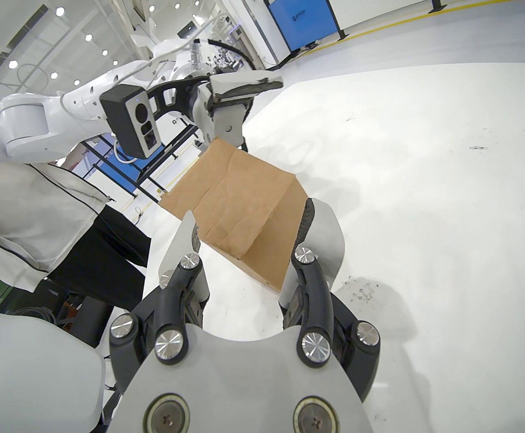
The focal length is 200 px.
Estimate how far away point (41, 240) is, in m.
0.577
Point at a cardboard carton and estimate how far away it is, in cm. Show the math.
Pixel: (247, 205)
Opposite edges: (216, 250), (276, 167)
Size in pixels = sqrt((276 - 216)^2 + (250 - 167)^2) = 102 px
Real size: about 8.3 cm
Distance = focal length * real size / size in pixels = 200 * 8.3 / 102 = 16.3 cm
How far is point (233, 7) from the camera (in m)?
3.023
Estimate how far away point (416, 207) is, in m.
0.157
